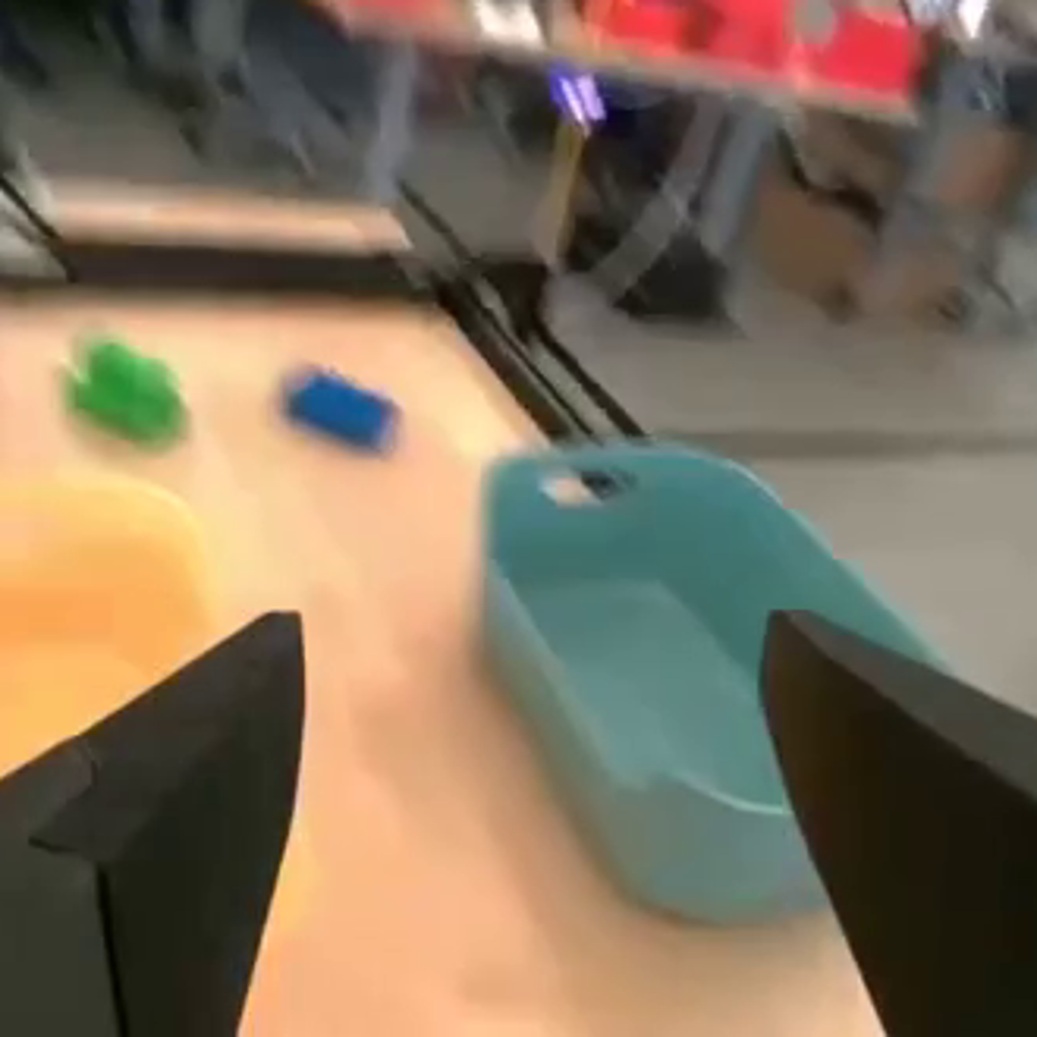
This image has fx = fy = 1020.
(1) Should the camera pan right to bring the green block at (127, 403) to the centre of the shot?
Solution: no
(2) A guess about which side of the green block at (127, 403) the blue block at (344, 410) is on turned out correct. Which side was guessed, left or right?
Solution: right
